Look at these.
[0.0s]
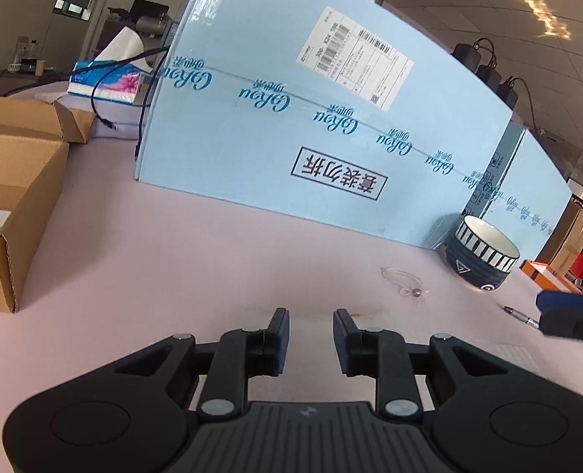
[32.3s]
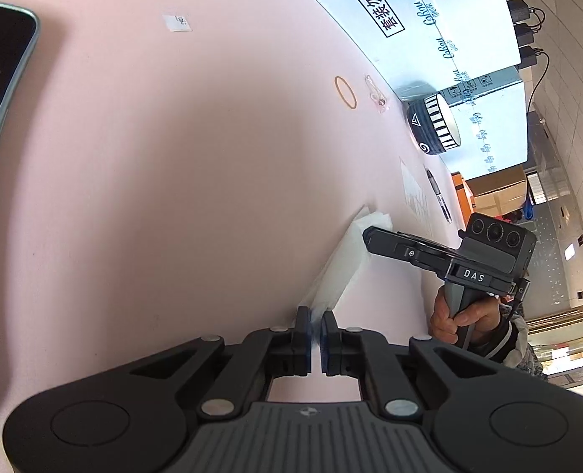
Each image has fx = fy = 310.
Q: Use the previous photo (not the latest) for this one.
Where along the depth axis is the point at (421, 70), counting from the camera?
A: In camera coordinates, the point at (421, 70) has a depth of 0.326 metres.
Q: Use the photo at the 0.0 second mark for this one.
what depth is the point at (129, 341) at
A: In camera coordinates, the point at (129, 341) has a depth of 0.151 metres.
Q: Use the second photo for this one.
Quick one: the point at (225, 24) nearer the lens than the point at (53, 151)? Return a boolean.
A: false
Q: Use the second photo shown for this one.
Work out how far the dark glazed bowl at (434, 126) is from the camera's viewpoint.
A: The camera sees the dark glazed bowl at (434, 126) at a depth of 0.501 metres.
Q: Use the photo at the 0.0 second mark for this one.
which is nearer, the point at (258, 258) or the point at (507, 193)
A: Of the point at (507, 193) and the point at (258, 258), the one nearer the lens is the point at (258, 258).
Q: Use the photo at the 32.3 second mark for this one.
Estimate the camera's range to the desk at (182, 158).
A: The desk at (182, 158) sits 0.135 metres from the camera.
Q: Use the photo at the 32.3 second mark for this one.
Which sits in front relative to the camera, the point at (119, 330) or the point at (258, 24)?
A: In the comparison between the point at (119, 330) and the point at (258, 24), the closer to the camera is the point at (119, 330).
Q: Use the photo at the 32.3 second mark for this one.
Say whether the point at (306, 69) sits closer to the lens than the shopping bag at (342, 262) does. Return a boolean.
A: false
